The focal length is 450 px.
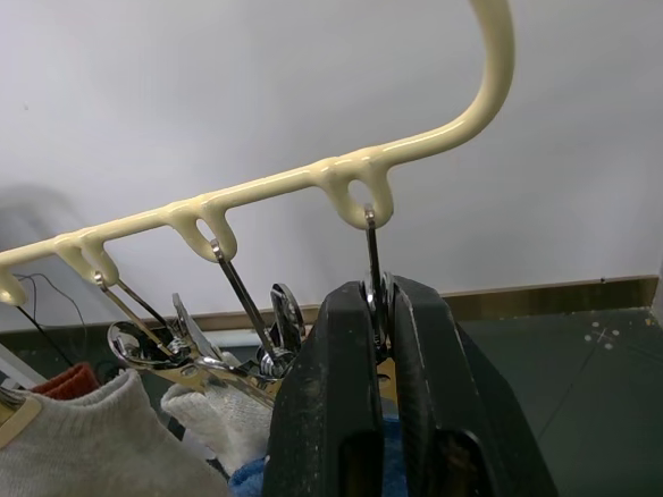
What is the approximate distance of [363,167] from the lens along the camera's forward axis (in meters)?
0.11

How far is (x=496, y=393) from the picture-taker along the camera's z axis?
66 mm

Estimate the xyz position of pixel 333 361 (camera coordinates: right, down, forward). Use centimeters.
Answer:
(0.0, 1.8, 6.9)

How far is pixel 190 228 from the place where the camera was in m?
0.13

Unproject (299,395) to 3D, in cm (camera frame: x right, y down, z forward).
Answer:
(-0.5, 2.2, 6.7)

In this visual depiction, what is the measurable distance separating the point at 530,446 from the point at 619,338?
0.99m

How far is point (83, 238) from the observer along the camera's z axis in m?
0.14

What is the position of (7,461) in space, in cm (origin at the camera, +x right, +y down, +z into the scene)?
(-14.2, 9.3, 19.4)

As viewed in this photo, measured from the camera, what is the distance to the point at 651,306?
926mm

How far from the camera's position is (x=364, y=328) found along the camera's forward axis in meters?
0.08

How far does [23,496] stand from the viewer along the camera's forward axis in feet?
0.65

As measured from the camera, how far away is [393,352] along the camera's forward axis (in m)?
0.10

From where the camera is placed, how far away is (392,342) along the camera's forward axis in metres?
0.10

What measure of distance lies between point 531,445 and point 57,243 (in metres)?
0.15
